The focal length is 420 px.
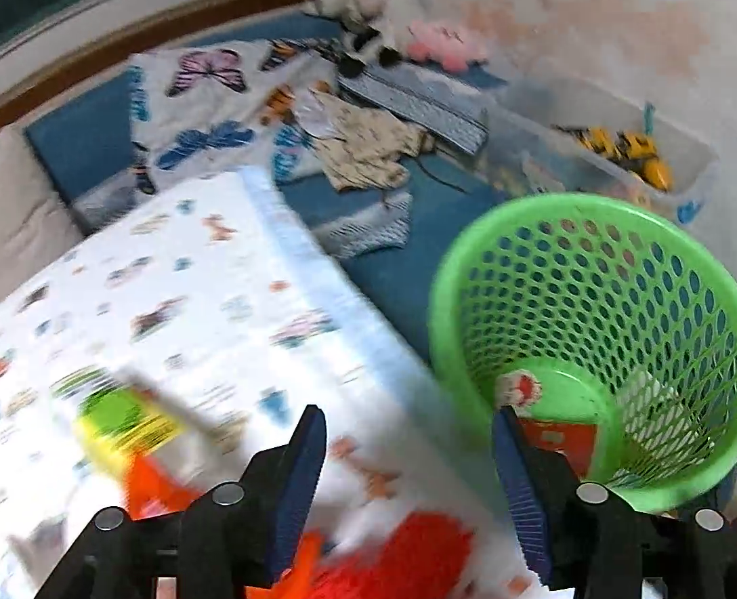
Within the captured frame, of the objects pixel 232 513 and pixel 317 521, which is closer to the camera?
pixel 232 513

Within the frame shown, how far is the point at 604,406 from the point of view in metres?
0.44

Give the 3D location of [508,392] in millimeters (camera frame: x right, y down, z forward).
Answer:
(163, 110, 464)

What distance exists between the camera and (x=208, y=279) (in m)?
0.39

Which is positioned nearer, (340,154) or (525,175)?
(525,175)

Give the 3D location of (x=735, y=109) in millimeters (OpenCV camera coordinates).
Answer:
(729, -400, 530)

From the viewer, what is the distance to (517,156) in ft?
2.66

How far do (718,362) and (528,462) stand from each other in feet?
1.06

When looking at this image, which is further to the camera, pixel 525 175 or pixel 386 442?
pixel 525 175

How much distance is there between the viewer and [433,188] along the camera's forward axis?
39.40 inches

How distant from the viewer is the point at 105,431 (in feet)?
0.73

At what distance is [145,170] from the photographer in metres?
1.00

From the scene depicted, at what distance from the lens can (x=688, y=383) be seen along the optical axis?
1.012ft

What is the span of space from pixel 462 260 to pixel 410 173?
782 mm

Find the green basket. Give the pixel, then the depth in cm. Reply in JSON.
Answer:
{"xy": [599, 343], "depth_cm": 41.9}

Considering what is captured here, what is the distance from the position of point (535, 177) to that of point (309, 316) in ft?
2.14

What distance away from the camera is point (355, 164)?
1021mm

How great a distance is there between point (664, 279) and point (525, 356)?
0.633 ft

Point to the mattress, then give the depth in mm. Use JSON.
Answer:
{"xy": [244, 283], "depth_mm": 381}
